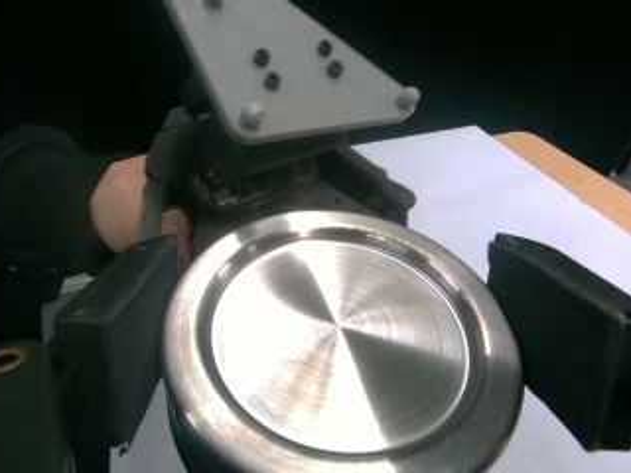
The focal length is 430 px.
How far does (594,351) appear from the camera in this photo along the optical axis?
0.231 feet

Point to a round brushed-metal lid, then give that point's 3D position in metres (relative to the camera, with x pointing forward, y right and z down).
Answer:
(342, 341), at (0.080, 0.005, 0.019)

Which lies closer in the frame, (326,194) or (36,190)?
(326,194)

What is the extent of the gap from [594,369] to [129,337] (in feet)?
0.248

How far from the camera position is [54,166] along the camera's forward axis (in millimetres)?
220

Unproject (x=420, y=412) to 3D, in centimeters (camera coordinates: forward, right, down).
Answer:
(7.2, 1.7, 2.9)

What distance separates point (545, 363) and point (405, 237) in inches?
1.41

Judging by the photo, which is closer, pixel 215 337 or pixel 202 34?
pixel 215 337

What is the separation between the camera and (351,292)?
0.086 m

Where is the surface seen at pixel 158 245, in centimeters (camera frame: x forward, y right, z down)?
(8.7, -3.2, 0.2)

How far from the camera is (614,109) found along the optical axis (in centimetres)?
147.7

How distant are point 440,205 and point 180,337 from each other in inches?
17.27

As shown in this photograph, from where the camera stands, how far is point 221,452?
2.43 inches

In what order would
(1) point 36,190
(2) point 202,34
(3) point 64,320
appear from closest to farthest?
(3) point 64,320
(2) point 202,34
(1) point 36,190

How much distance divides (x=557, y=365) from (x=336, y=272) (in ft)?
0.142

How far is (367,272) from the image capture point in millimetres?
89

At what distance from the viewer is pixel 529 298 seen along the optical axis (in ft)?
0.276

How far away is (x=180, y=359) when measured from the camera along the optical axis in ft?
0.235
